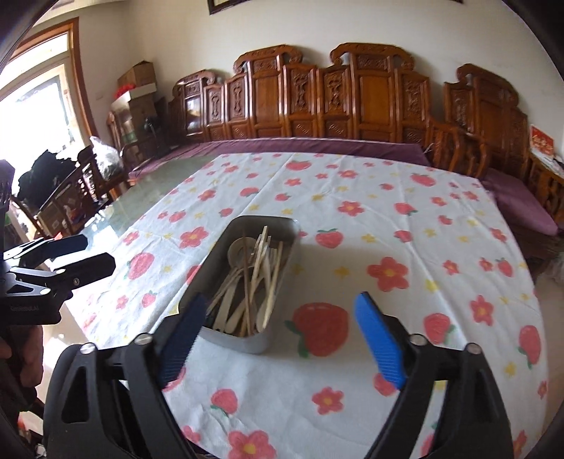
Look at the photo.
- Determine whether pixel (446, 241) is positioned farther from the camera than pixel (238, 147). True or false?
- false
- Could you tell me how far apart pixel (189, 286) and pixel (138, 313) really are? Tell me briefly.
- The distance is about 0.143 meters.
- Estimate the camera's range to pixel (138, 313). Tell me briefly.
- Somewhere near 0.301 meters.
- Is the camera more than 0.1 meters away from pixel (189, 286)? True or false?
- true
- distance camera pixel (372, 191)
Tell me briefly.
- 0.484 meters.
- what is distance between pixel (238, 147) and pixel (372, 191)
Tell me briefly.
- Around 1.033 meters, point to point.
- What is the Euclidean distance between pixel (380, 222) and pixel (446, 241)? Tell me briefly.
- Roughly 0.144 meters in a straight line.
